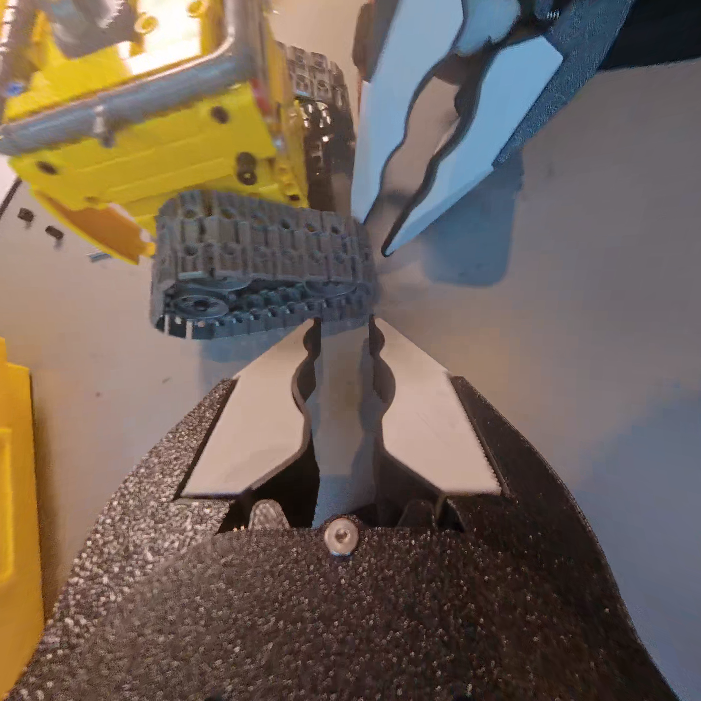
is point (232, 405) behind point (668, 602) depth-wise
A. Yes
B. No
B.
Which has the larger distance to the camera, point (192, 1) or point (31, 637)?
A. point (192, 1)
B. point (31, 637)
B.
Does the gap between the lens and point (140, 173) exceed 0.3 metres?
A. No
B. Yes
A.
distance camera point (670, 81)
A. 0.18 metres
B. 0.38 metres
A.
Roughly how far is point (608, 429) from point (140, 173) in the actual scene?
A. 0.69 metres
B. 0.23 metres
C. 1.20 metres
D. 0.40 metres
B.
